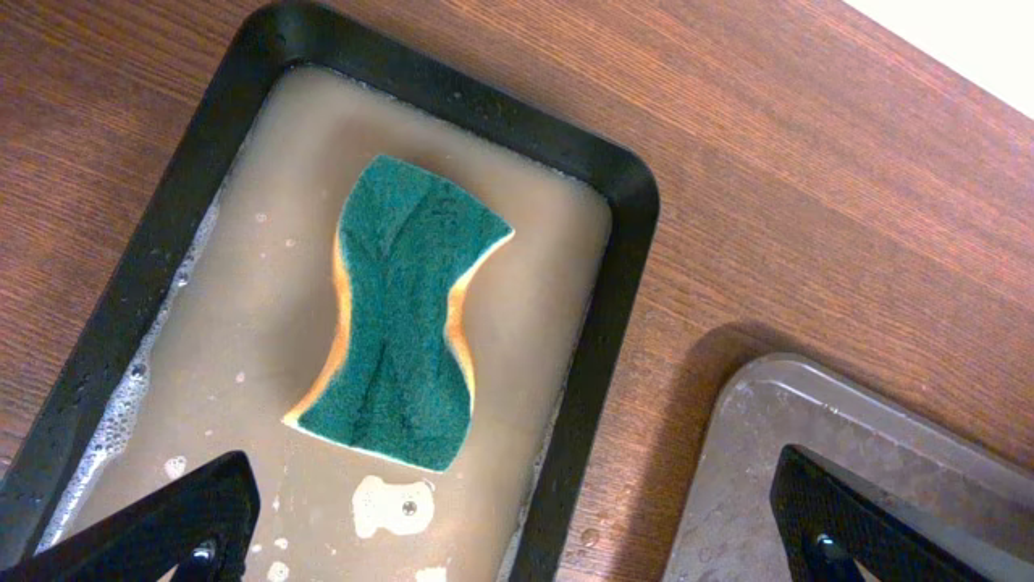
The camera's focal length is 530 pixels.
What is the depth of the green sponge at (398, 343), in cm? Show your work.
Physical span ≈ 11.4 cm
Edge pixels: (369, 451), (444, 178)
Span in the image = sqrt((444 - 369)^2 + (451 - 178)^2) = 283 px
Depth = focal length * physical span / span in the image = 530 * 11.4 / 283 = 21.3 cm
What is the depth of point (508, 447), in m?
0.245
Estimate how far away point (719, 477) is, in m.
0.274
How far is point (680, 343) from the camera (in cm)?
28.2
